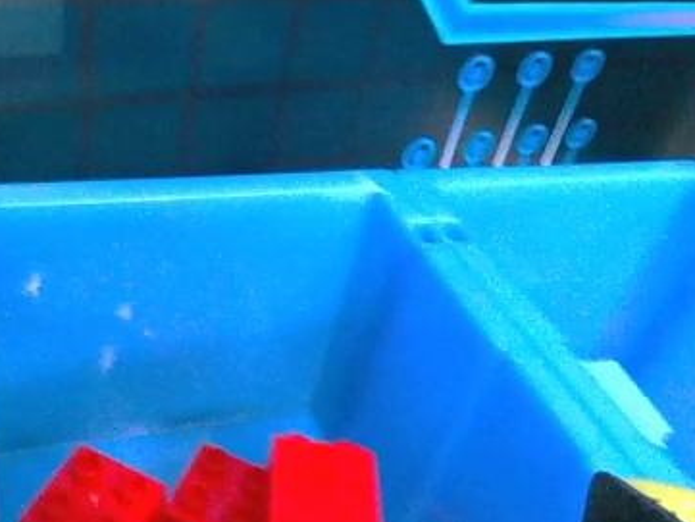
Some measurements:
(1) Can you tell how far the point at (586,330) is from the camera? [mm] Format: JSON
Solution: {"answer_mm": 354}
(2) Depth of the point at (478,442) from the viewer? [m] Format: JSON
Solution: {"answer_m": 0.224}
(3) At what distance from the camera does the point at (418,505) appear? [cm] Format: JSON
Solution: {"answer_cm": 25.5}
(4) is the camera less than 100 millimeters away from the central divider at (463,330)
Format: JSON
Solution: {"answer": false}
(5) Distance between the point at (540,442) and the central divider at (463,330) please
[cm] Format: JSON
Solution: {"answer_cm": 4.0}
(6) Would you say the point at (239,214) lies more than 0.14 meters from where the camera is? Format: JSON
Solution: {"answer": true}
